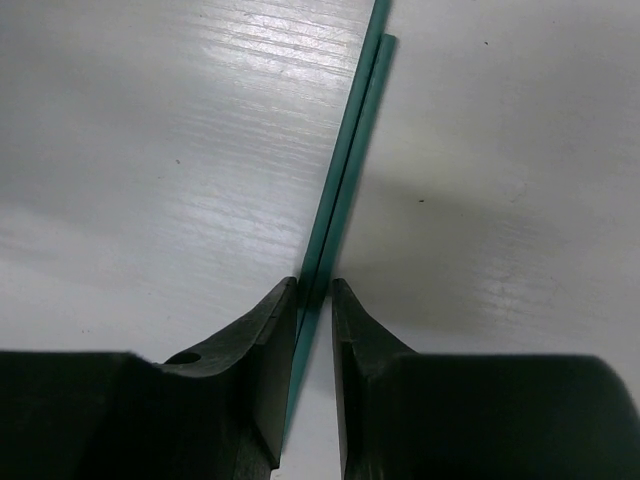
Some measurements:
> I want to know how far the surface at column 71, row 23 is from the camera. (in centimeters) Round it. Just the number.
13
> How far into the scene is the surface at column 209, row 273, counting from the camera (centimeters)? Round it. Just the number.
16
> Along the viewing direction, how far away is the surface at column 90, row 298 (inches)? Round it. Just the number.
7
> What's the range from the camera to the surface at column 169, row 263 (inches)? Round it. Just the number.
6
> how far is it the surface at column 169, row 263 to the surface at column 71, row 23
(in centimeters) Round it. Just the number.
9
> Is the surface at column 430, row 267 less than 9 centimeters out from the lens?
no
